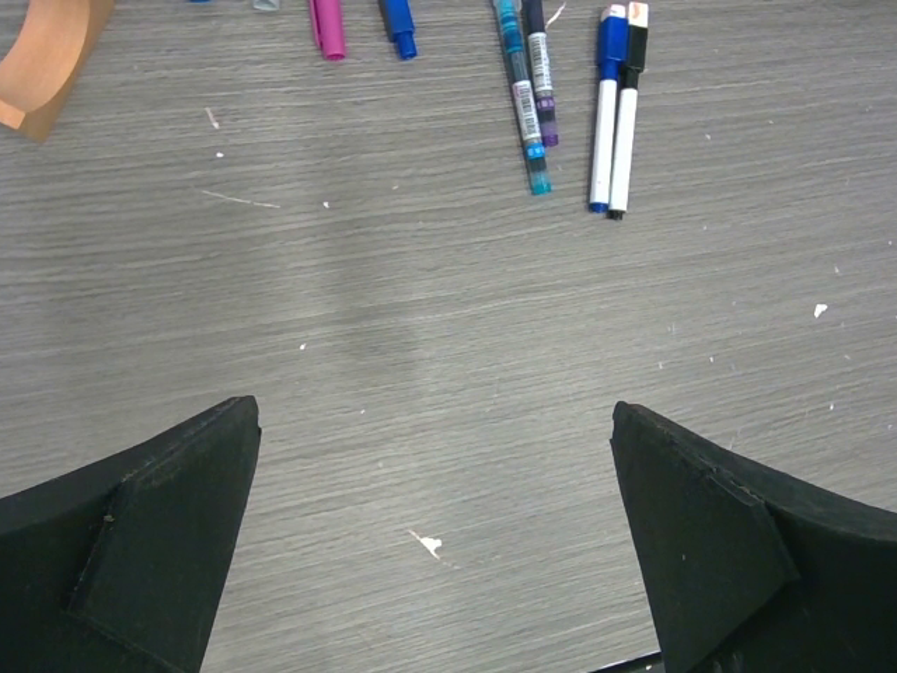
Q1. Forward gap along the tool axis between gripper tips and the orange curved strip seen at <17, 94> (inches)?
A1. Only counting the approach direction, the orange curved strip seen at <17, 94> is forward of the fingertip plane by 6.5 in.

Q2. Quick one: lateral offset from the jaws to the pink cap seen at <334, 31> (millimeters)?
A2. The left/right gap between the gripper fingers and the pink cap seen at <334, 31> measures 51 mm to the left.

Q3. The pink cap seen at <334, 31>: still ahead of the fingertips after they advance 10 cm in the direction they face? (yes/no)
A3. Yes.

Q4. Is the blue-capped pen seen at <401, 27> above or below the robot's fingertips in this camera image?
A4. The blue-capped pen seen at <401, 27> appears above the robot's fingertips in the camera image.

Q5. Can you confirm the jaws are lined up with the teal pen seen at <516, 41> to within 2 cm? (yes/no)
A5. No.

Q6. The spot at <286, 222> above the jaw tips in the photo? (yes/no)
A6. Yes.

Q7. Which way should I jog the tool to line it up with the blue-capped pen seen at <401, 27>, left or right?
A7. With the gripper as reference, the blue-capped pen seen at <401, 27> sits to the left.

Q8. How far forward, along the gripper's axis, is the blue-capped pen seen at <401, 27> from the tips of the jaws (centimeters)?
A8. Along the gripper's pointing direction, the blue-capped pen seen at <401, 27> lies ahead of the fingertips by 22.8 cm.

